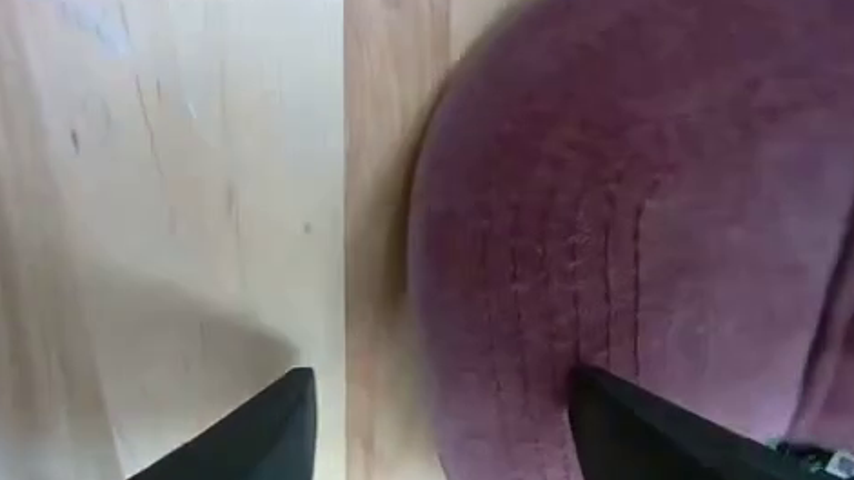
Q: What is the current distance between the fingertips and the maroon hat at [698, 219]?
A: approximately 5.2 cm
